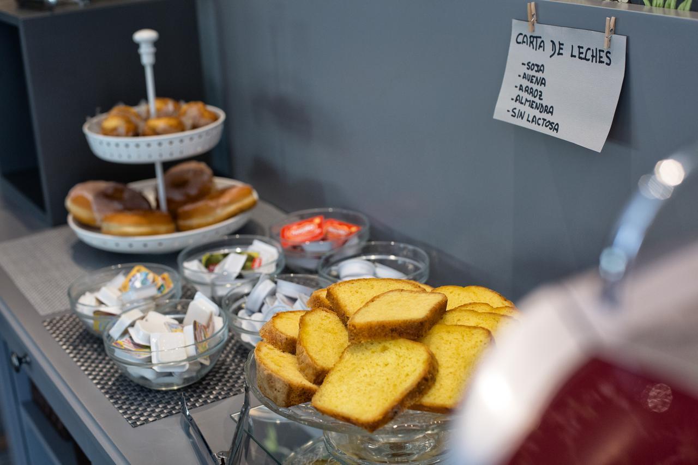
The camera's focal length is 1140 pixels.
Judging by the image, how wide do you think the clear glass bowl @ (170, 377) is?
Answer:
roughly 0.4 feet
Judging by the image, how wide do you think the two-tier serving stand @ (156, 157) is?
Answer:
roughly 0.9 feet
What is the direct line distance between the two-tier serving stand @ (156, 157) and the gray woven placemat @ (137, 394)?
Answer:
roughly 1.4 feet
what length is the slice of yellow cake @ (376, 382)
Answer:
roughly 0.4 feet
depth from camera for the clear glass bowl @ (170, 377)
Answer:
roughly 4.3 feet
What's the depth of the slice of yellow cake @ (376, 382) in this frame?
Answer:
roughly 3.3 feet
